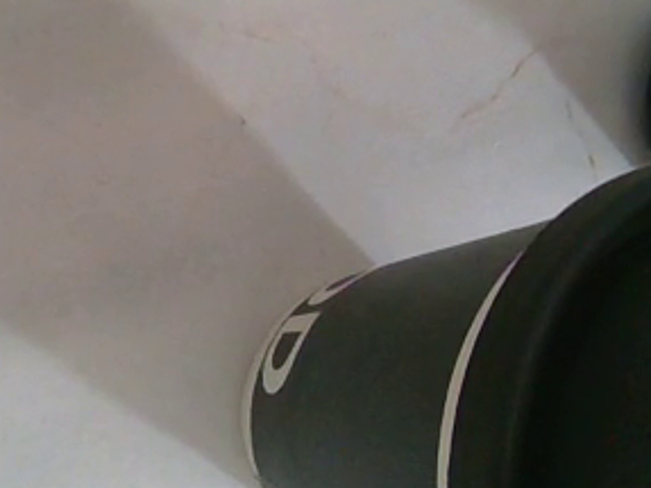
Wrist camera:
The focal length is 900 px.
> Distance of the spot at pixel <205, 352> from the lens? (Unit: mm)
about 202 mm
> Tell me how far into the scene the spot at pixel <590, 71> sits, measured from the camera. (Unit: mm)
about 262 mm
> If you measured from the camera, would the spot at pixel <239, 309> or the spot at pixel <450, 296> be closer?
the spot at pixel <450, 296>
